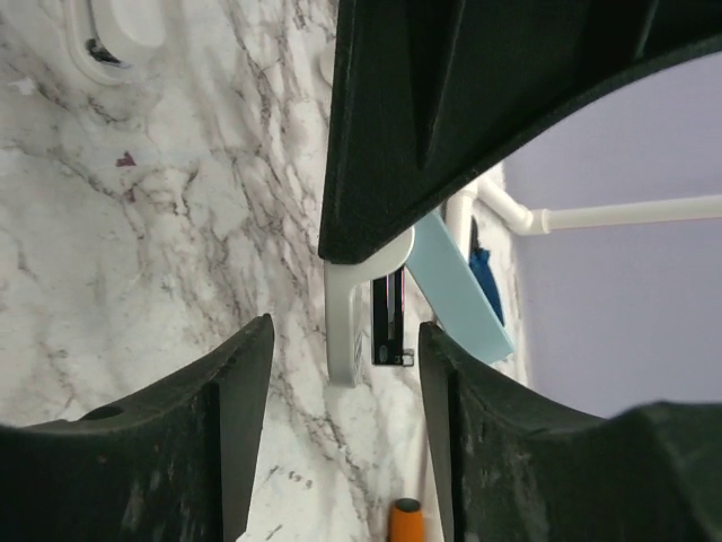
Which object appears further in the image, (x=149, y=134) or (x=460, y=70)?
(x=149, y=134)

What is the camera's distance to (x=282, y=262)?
0.285 metres

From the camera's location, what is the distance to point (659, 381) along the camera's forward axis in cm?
56.7

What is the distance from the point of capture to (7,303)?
0.565 feet

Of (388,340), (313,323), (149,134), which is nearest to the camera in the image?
(388,340)

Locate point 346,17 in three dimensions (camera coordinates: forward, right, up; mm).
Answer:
(92, -4, 54)

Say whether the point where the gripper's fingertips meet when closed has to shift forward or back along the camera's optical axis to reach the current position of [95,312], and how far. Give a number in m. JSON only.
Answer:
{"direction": "forward", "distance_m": 0.048}

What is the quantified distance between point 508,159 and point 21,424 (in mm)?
597

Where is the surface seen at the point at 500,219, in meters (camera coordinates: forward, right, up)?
(0.583, 0.179, 0.072)

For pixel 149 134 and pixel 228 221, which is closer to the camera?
pixel 149 134

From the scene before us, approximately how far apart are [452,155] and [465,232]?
0.344m

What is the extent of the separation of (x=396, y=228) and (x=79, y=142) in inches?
6.47

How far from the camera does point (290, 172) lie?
294mm

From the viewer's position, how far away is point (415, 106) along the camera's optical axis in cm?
10.0

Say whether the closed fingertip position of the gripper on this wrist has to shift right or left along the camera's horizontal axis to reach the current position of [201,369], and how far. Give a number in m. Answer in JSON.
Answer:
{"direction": "left", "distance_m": 0.032}

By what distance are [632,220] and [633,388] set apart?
23.1 centimetres

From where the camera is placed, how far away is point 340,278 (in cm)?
12.9

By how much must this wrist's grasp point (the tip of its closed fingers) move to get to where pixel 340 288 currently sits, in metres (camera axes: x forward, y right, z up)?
(-0.019, -0.001, 0.015)

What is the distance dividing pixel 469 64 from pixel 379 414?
1.018 ft

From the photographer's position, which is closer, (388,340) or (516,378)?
(388,340)

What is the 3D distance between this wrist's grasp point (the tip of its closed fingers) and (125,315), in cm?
12.2

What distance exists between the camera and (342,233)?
0.381 ft

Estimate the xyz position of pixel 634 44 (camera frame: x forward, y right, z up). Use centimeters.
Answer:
(8.5, 5.3, 4.5)

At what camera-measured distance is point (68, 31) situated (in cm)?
19.3

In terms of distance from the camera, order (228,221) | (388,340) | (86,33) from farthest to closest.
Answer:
(228,221), (86,33), (388,340)

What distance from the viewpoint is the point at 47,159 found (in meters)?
0.185
